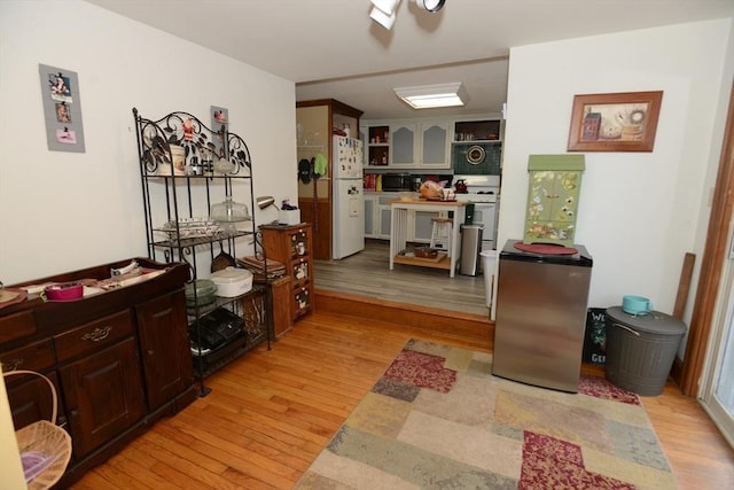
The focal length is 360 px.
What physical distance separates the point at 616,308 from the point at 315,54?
2.89 meters

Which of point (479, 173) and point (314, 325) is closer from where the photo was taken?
point (314, 325)

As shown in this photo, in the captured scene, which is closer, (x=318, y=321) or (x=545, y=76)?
(x=545, y=76)

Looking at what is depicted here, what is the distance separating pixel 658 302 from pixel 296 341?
2743 mm

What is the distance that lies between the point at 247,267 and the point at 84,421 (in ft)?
5.16

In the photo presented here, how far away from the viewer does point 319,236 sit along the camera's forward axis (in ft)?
16.9

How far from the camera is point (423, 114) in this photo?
19.3ft

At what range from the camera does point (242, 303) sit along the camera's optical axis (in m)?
3.03

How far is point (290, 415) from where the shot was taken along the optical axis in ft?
6.88

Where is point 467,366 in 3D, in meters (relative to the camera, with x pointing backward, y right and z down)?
(-2.65, 0.74, 0.89)

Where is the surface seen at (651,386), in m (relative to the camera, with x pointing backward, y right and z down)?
(-2.27, 1.79, 0.89)

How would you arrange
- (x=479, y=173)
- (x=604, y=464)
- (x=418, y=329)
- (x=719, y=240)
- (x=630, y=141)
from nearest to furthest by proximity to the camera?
(x=604, y=464), (x=719, y=240), (x=630, y=141), (x=418, y=329), (x=479, y=173)

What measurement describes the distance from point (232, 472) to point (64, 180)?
5.73 ft

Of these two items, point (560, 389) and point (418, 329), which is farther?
point (418, 329)

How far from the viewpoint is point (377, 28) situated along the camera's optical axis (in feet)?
7.71

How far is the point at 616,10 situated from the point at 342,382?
281 cm

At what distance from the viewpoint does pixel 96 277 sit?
6.77ft

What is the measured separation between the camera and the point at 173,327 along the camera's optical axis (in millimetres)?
2020

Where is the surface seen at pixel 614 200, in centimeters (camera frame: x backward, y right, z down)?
(-259, 178, -32)

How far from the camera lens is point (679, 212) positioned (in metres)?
2.46

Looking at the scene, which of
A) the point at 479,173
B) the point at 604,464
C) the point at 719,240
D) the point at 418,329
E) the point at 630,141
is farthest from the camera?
the point at 479,173

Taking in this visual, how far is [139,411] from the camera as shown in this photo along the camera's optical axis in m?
1.85

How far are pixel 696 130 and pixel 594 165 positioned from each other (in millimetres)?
594
